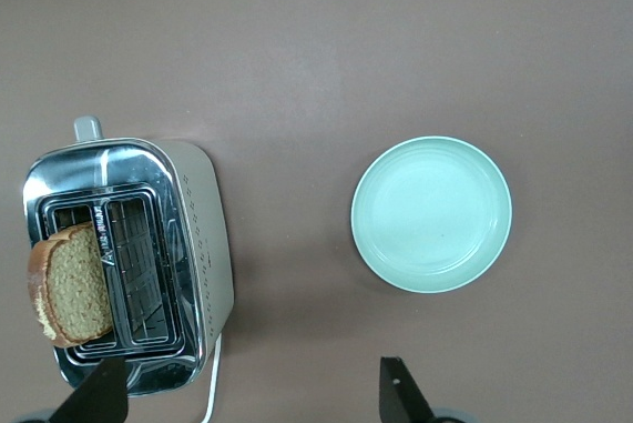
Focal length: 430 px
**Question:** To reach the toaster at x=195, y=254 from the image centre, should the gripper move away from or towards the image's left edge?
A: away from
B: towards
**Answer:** B

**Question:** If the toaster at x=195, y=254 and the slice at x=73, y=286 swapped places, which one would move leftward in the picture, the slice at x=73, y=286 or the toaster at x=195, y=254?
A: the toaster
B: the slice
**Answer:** A

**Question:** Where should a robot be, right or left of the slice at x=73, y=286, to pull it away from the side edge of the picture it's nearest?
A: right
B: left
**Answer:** A

